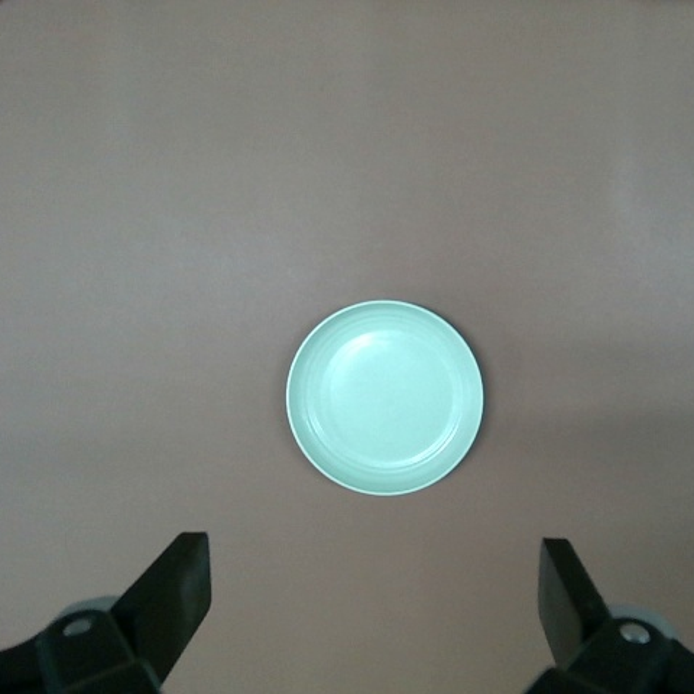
Tell the distance of the fingers tips to the mint-green plate @ (385, 383). Roughly is fine. Spell it out.
Forty-two centimetres
